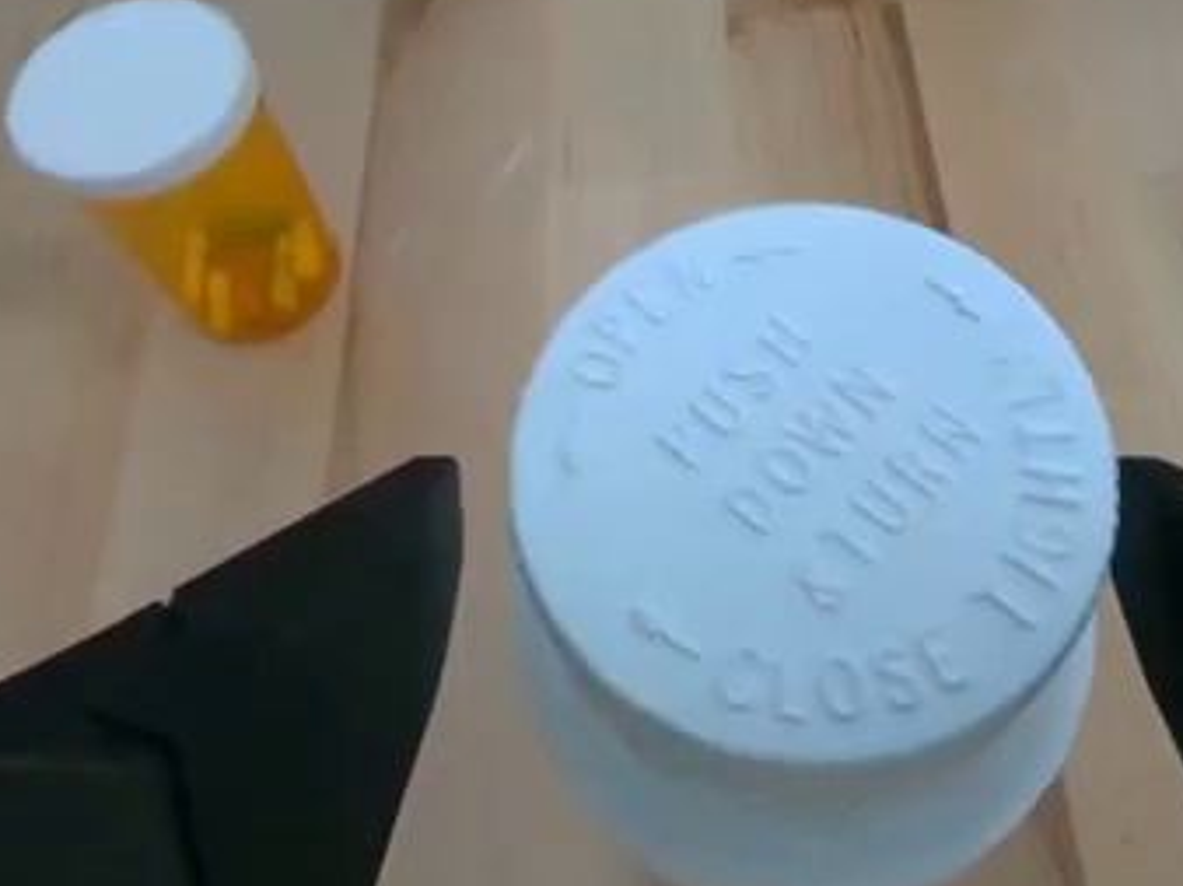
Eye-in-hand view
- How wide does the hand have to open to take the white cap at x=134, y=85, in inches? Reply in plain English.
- Looks like 1.7in.
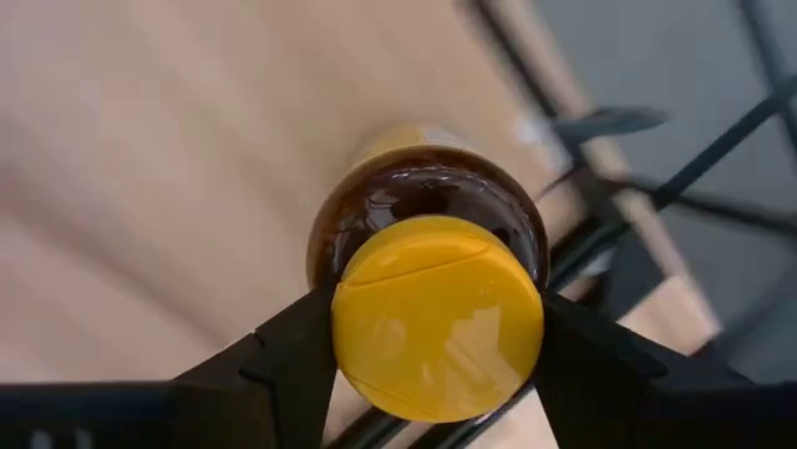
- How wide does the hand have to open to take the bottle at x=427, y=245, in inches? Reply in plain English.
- Looks like 2.7in.
